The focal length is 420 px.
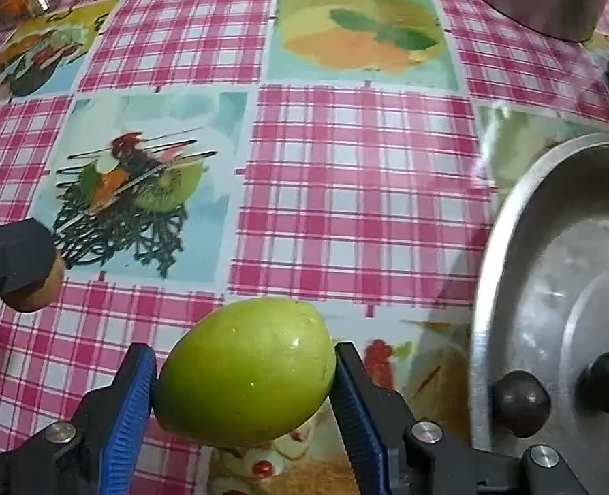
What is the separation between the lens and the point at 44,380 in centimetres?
15.7

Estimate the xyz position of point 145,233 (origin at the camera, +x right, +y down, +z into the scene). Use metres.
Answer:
(-0.074, -0.006, 0.186)

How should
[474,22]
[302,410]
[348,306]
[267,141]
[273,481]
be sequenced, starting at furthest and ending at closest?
[474,22] > [267,141] > [348,306] > [273,481] > [302,410]

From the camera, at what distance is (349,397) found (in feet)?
0.314

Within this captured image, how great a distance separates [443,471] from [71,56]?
316mm

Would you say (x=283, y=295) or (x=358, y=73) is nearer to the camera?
(x=283, y=295)

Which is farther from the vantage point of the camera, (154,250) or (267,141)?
(267,141)

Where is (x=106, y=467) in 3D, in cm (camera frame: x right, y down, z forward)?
(-3.6, 4.2, 6.4)

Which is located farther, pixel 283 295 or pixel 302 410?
pixel 283 295

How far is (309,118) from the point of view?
0.211 m

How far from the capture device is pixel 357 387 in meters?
0.096

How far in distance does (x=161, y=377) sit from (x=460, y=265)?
0.440ft

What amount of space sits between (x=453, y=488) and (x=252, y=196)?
0.155m

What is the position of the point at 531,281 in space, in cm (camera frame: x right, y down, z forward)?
(10.4, 1.5, 17.1)

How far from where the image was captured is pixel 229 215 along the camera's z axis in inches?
7.44

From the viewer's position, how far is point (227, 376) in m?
0.091

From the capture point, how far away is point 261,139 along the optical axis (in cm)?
20.6

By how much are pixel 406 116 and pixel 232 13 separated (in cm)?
14.0

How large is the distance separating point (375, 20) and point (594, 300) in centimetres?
21.0

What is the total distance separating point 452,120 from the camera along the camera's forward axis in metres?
0.211

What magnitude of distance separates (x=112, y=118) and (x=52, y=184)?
0.053 metres

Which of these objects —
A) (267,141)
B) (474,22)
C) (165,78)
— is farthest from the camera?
(474,22)

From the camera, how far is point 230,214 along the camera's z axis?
0.621ft
